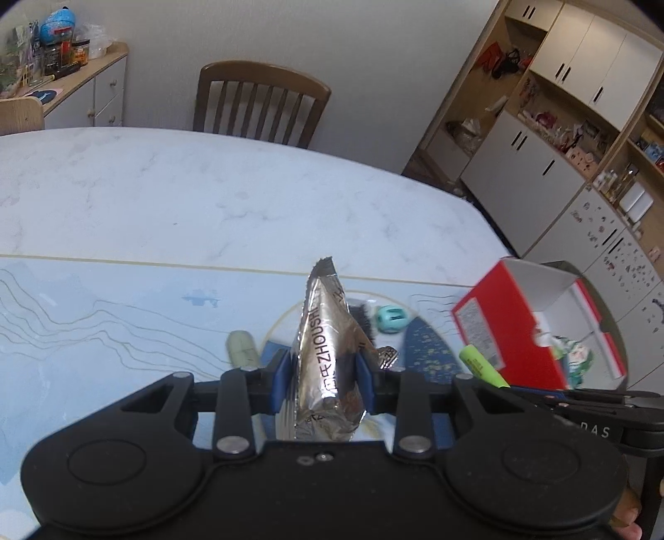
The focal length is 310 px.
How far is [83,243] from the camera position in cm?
26.0

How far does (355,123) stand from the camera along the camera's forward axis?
1.168m

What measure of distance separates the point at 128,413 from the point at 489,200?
8.655 feet

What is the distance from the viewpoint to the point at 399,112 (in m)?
1.154

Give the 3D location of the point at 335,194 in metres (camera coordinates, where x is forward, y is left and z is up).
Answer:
(0.473, -0.015, 0.139)

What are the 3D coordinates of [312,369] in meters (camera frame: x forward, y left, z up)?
(0.132, 0.006, -0.038)

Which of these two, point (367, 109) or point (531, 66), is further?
point (531, 66)

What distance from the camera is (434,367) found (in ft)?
1.069

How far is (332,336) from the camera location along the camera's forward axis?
0.463 feet

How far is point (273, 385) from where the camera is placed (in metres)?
0.103

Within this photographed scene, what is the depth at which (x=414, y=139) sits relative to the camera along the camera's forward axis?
1.281m

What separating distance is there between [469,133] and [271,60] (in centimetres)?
220.3

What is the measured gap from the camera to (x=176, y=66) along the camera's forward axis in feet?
2.583

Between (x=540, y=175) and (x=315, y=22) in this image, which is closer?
(x=315, y=22)

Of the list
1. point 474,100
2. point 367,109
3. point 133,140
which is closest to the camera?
point 133,140

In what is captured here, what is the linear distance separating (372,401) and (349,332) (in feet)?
0.158

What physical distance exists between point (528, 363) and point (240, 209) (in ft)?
1.266

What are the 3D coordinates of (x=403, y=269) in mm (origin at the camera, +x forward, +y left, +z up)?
(414, -106, 19)

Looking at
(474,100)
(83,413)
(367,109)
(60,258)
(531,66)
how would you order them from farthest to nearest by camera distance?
(474,100), (531,66), (367,109), (60,258), (83,413)

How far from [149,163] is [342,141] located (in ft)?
3.308

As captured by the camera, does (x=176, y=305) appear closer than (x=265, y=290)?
Yes

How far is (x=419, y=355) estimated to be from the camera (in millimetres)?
330

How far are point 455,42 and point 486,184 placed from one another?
61.48 inches
